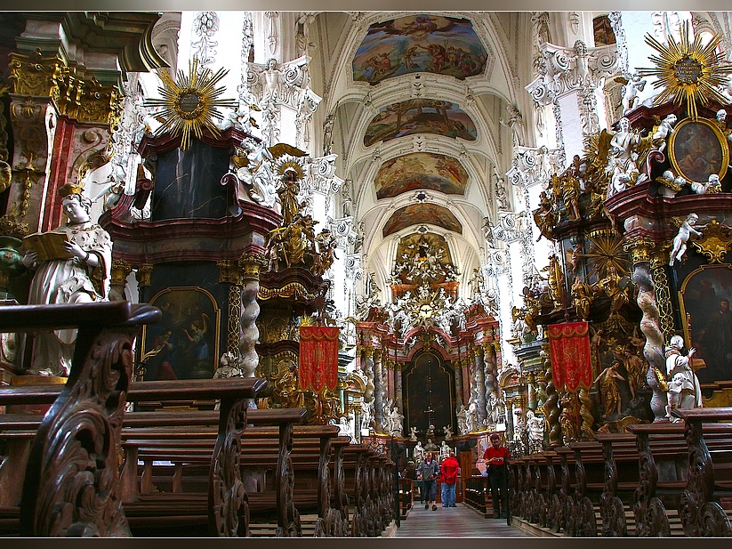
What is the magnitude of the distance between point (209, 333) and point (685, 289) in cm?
657

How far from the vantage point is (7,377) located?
499 cm

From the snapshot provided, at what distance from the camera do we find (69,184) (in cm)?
563

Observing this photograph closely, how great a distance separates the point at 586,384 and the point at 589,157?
4571 millimetres

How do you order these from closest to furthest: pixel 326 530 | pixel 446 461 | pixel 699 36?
pixel 326 530 → pixel 699 36 → pixel 446 461

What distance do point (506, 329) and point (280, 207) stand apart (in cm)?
1361

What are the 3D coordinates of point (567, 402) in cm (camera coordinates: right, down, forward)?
(346, 219, 1210)

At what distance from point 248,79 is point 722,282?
9.98 metres

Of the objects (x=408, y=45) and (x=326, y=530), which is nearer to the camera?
(x=326, y=530)

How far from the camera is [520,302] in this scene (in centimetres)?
2288

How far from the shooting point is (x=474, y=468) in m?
23.6

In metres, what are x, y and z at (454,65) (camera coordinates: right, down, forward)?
(2.79, -6.55, 22.17)

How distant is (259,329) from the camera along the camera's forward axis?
14.0 m

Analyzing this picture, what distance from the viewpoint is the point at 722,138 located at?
964 cm

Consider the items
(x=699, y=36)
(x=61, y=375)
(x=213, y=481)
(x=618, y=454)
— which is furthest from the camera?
(x=699, y=36)

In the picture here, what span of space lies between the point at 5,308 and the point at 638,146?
9413mm

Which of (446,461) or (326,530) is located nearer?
(326,530)

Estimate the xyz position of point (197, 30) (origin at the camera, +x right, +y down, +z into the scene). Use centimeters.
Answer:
(-287, -416, 1212)

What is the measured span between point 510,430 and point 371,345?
666 centimetres

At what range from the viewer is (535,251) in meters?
19.5

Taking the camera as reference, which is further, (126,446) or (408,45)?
(408,45)

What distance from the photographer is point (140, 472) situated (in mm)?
6884

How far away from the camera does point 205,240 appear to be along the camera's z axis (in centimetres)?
1067
